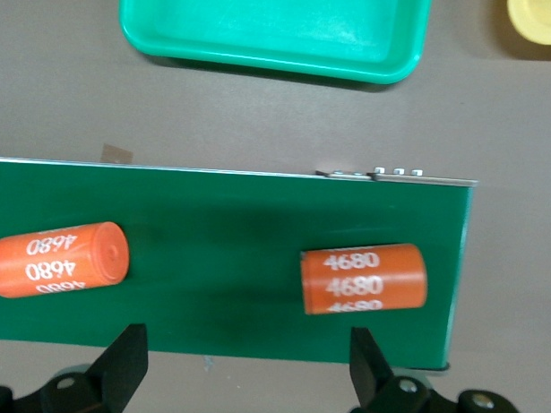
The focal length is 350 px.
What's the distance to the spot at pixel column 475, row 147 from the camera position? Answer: 318 millimeters.
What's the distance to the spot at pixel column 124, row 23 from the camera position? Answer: 288 millimeters.
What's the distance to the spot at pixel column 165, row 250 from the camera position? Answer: 269 millimeters.
